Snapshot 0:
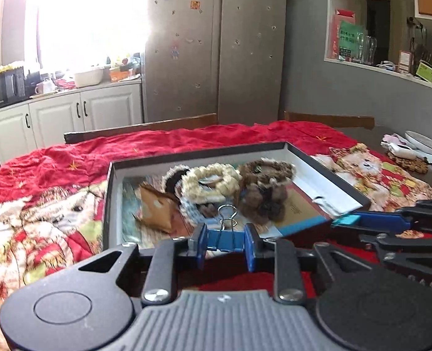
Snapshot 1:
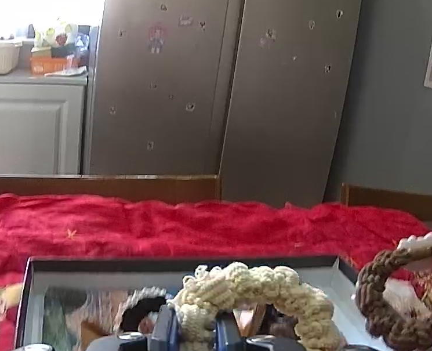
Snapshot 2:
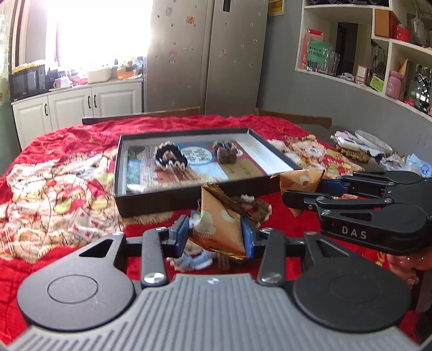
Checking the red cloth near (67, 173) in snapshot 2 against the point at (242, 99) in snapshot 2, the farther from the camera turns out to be the point at (242, 99) in snapshot 2.
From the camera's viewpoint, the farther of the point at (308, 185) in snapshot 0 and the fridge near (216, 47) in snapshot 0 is the fridge near (216, 47) in snapshot 0.
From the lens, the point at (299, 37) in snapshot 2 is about 1123 millimetres away.
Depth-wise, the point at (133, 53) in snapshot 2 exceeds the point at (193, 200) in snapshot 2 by 1331 millimetres.
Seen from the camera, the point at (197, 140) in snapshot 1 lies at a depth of 1456 millimetres.
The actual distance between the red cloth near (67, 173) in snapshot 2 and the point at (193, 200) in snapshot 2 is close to 276 millimetres.
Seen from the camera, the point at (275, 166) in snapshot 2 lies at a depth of 411 millimetres.
